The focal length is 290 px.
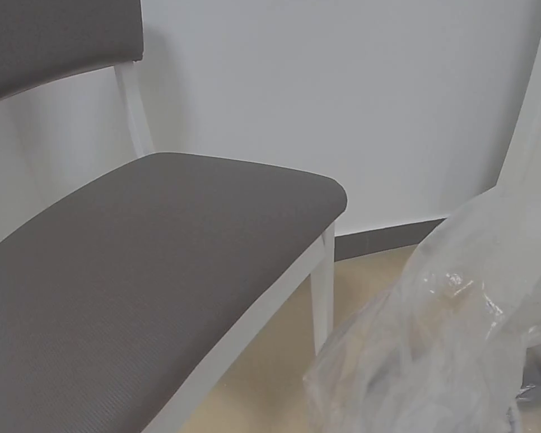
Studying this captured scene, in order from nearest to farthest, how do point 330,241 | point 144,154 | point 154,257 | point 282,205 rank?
1. point 154,257
2. point 282,205
3. point 330,241
4. point 144,154

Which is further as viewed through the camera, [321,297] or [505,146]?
[505,146]

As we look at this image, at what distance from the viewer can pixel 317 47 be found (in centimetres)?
60.8

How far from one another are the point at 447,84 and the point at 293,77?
0.414 metres

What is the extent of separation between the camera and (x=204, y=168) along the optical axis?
0.407 meters

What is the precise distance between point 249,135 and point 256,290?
1.684 ft

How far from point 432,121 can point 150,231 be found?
2.485ft

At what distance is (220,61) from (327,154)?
320mm

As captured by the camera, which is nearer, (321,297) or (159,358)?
(159,358)

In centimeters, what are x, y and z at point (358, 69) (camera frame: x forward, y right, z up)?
(64.1, 17.8, 34.6)

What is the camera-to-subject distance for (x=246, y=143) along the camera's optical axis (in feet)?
2.234

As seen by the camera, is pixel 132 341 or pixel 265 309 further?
pixel 265 309

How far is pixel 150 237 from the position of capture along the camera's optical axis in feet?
0.880

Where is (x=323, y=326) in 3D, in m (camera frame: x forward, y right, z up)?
(0.432, 0.080, -0.172)

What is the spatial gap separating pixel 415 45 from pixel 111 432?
0.840 m

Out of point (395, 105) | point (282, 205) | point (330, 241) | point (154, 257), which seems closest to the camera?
point (154, 257)

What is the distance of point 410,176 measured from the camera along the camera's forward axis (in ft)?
2.623

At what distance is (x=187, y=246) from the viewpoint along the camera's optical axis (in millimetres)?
248

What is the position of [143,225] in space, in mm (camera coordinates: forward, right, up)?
(290, -124, -4)

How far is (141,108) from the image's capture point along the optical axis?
19.93 inches

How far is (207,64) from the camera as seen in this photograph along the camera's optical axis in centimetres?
58.9

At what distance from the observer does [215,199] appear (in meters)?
0.317

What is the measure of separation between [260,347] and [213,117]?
51.7 cm
